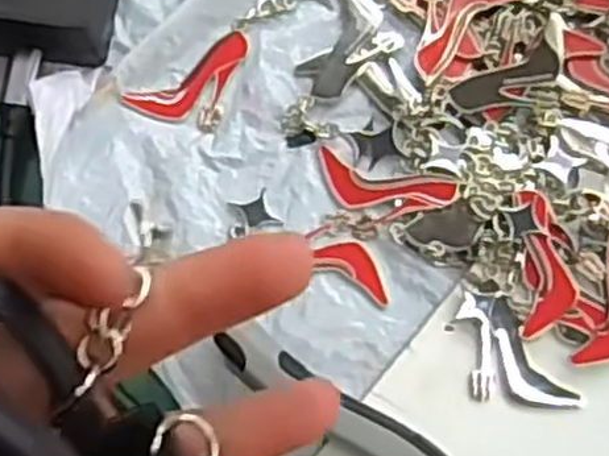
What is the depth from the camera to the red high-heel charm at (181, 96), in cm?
31.2
